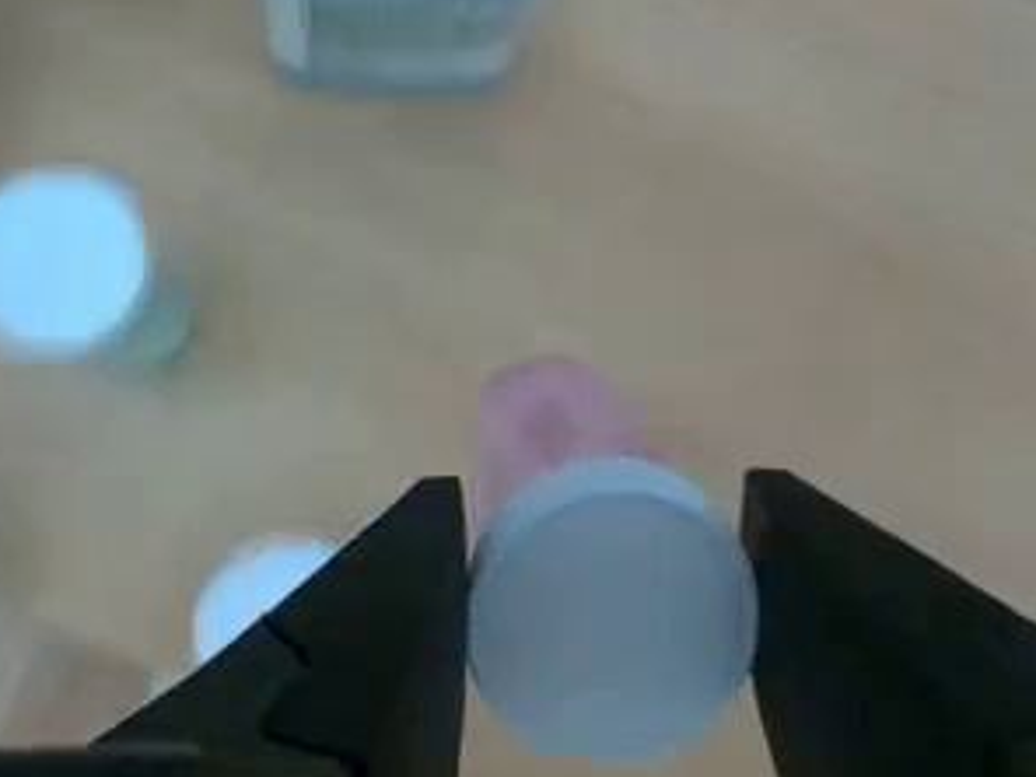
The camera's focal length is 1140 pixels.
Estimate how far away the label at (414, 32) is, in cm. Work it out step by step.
Real size ≈ 4.4 cm
Endpoints: (268, 24), (516, 38)
Size in pixels = √((516 − 268)² + (38 − 24)²) = 248 px
Distance from the camera = focal length × real size ÷ size in pixels = 1140 × 4.4 ÷ 248 = 20.2 cm
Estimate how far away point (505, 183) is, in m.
0.232
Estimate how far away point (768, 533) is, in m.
0.093
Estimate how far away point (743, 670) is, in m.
0.099
